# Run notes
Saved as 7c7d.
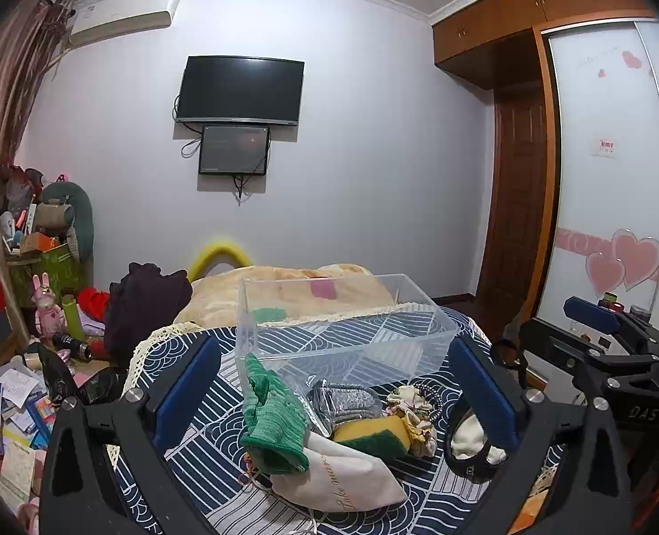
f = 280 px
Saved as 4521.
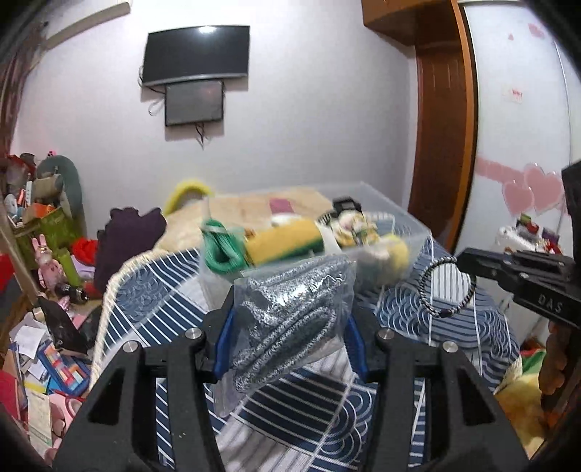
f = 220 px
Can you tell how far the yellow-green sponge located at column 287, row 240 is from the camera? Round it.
19 cm
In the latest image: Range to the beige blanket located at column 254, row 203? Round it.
31 cm
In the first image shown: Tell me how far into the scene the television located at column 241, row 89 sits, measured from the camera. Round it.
127 cm
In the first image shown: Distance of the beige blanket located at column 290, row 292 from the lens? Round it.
40 cm
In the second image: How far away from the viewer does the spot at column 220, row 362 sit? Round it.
7 cm
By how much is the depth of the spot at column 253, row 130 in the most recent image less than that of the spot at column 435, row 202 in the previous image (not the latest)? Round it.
53 cm
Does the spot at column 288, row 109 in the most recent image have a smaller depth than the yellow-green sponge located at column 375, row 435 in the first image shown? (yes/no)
No
